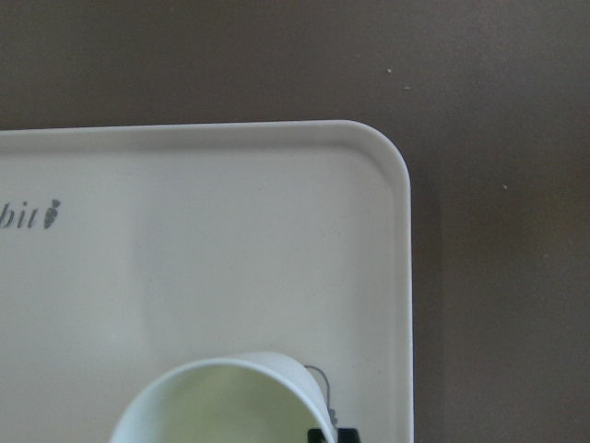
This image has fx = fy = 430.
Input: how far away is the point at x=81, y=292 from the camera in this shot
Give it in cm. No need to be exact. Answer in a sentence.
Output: The distance from the camera to the point at x=81, y=292 is 23 centimetres.
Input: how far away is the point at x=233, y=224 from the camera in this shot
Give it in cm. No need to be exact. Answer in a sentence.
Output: The distance from the camera to the point at x=233, y=224 is 23 centimetres.
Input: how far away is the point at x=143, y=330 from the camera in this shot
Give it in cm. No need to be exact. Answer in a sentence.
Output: The distance from the camera to the point at x=143, y=330 is 23 centimetres.
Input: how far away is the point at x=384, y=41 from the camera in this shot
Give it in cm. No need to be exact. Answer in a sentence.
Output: The distance from the camera to the point at x=384, y=41 is 22 centimetres.
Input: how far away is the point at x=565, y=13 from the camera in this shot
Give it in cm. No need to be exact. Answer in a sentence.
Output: The distance from the camera to the point at x=565, y=13 is 21 centimetres.
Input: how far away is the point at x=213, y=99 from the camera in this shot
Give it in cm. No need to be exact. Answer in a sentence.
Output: The distance from the camera to the point at x=213, y=99 is 23 centimetres.
